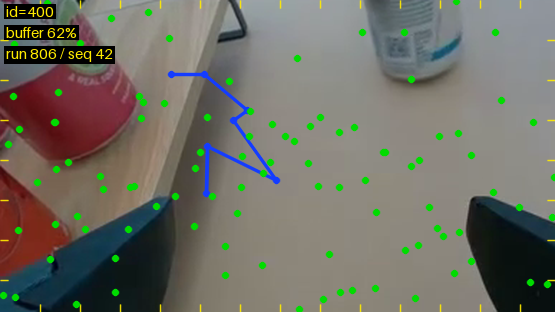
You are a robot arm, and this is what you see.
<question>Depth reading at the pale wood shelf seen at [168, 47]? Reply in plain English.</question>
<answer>It's roughly 12.6 inches from the lens.</answer>
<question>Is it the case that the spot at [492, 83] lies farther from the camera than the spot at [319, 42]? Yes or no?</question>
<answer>No</answer>
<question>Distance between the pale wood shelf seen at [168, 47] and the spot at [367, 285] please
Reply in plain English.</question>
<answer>About 8.1 inches, straight-line.</answer>
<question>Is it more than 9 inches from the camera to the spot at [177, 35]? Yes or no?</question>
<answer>Yes</answer>
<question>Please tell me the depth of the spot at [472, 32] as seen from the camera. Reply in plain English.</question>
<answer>The camera is 12.2 inches from the spot at [472, 32].</answer>
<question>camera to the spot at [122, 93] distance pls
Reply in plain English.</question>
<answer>About 10.1 inches.</answer>
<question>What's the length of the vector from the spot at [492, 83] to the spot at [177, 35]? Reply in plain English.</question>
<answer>Somewhere around 8.3 inches.</answer>
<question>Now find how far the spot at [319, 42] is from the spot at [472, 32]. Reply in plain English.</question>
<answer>~4.3 inches</answer>
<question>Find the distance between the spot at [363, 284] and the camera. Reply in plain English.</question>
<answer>Approximately 8.5 inches.</answer>
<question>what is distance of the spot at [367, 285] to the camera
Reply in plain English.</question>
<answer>Estimated at 8.5 inches.</answer>
